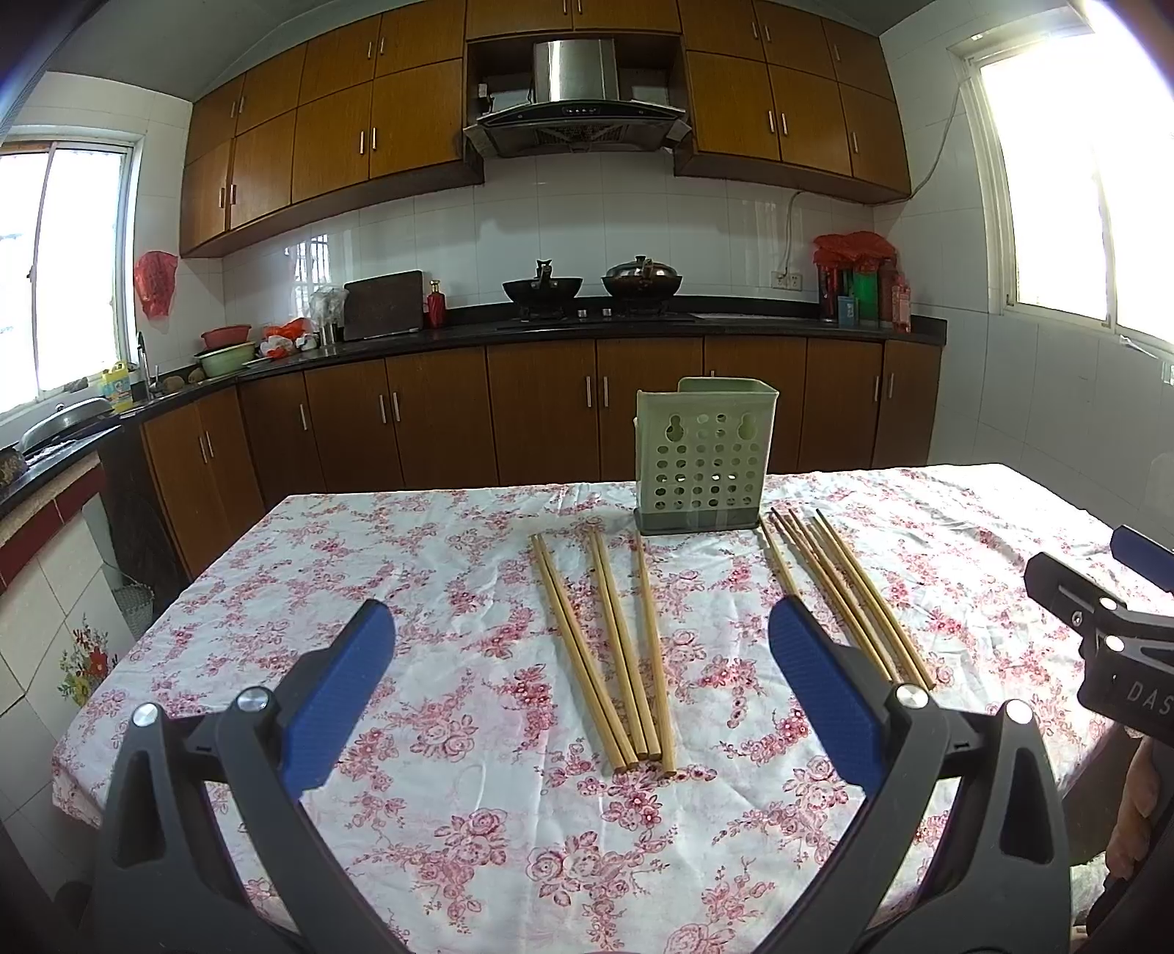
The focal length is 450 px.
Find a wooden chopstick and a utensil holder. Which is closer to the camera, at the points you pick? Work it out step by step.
Wooden chopstick: pixel (646, 723), depth ≈ 22.7 cm
Utensil holder: pixel (703, 439), depth ≈ 40.3 cm
Depths: 22.7 < 40.3
Answer: wooden chopstick
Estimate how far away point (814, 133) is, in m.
1.318
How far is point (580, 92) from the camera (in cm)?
132.1
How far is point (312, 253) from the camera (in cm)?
181.2
